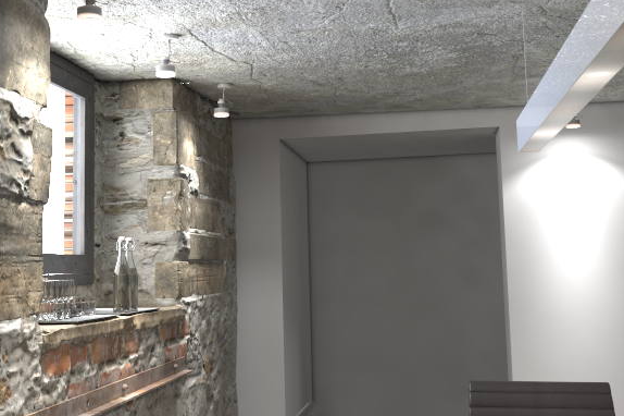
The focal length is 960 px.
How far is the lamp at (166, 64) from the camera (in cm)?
376.2
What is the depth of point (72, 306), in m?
3.44
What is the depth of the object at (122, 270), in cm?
388.2
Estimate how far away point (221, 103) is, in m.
4.74
